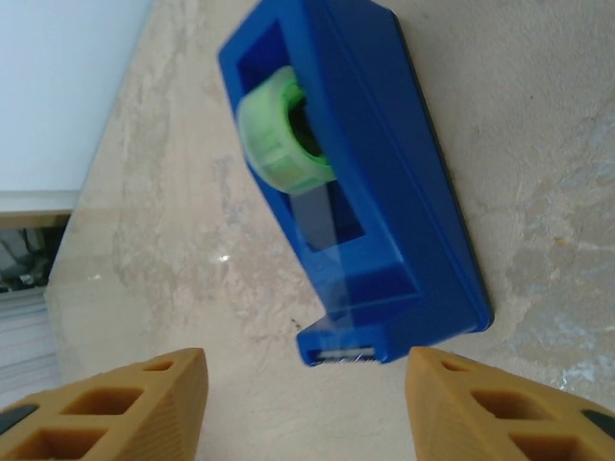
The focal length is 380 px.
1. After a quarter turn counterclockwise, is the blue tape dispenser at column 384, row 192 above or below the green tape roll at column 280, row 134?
above
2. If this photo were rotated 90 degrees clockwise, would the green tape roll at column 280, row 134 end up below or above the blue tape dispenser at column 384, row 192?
above
